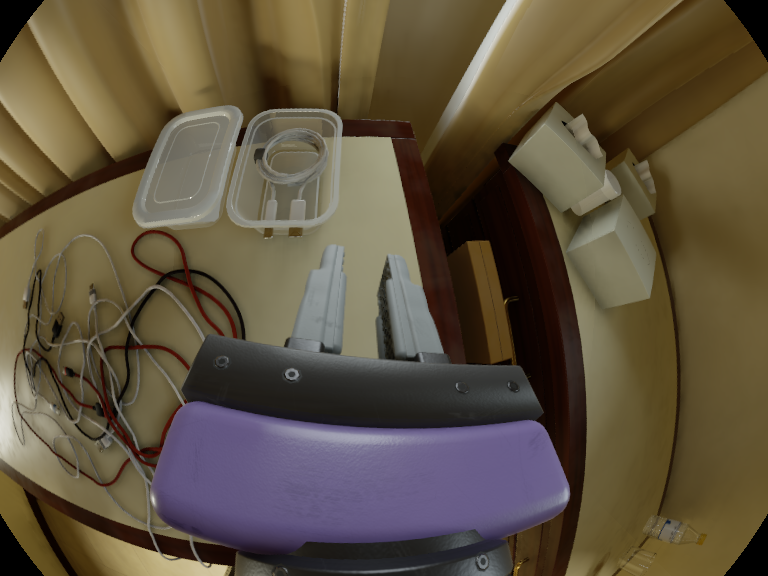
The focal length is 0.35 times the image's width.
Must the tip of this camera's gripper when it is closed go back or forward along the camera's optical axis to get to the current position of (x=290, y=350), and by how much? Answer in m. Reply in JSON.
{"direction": "back", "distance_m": 0.089}

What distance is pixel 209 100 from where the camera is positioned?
0.723 feet

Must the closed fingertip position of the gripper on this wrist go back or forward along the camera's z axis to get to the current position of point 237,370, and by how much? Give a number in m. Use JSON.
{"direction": "back", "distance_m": 0.099}

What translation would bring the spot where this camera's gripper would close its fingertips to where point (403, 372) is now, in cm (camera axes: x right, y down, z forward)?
(1.8, 3.1, -8.6)

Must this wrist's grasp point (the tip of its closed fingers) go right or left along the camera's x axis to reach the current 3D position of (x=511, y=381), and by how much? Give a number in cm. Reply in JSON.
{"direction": "right", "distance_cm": 5.1}

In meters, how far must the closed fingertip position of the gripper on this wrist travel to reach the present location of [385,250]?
0.11

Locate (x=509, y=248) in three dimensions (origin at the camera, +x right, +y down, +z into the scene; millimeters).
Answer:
(191, -60, 376)

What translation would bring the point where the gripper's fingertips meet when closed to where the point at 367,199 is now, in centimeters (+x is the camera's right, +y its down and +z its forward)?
(-0.4, -8.1, 11.1)

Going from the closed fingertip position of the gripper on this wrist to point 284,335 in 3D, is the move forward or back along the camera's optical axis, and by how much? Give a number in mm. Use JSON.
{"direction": "forward", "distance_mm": 66}

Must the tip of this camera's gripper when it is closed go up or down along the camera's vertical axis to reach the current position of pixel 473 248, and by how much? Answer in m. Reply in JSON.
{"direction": "up", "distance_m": 0.040}

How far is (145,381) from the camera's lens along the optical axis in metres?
0.18

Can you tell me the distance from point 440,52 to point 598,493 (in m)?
0.85

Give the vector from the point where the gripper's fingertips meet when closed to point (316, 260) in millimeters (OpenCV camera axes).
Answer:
(-49, -16, 86)

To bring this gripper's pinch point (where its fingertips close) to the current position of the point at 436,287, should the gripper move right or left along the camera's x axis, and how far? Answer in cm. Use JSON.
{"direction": "right", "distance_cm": 6.4}

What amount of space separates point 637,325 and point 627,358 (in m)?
0.08

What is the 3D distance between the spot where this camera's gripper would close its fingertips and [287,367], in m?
0.10

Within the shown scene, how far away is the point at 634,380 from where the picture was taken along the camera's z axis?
30.7 cm

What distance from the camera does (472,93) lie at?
11.34 inches

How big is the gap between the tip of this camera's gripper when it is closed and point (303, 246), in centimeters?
11.0

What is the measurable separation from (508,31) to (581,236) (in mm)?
285
